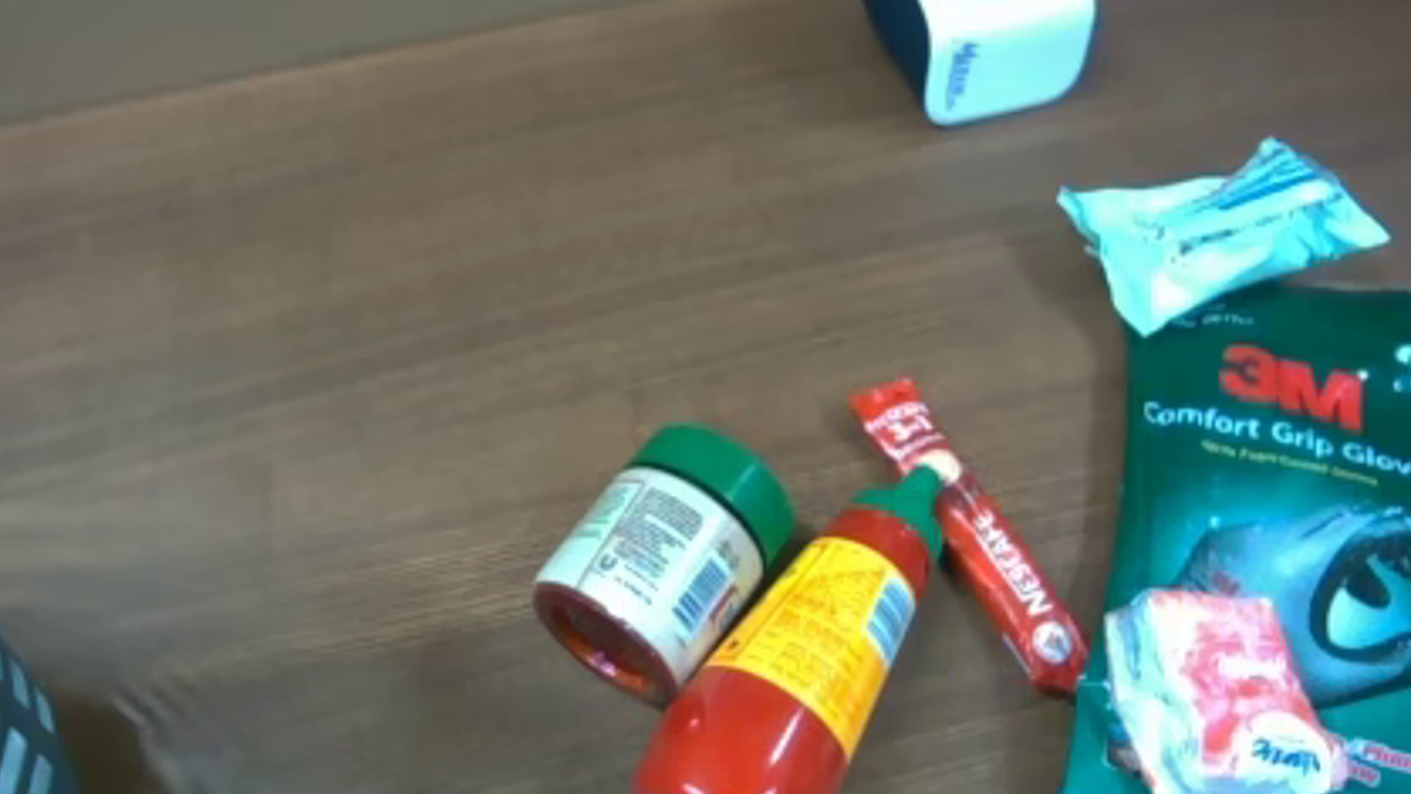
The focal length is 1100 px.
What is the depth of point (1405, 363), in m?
0.460
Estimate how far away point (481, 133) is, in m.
0.594
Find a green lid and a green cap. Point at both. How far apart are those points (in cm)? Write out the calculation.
Green lid: pixel (693, 454), depth ≈ 39.7 cm
Green cap: pixel (902, 498), depth ≈ 41.8 cm
Gap in the image plane ≈ 8.4 cm
Depth gap = 41.8 − 39.7 = 2.1 cm
Straight-line distance = √(gap in the image plane² + depth gap²) = √(8.4² + 2.1²) = 8.7 cm
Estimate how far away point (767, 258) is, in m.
0.533
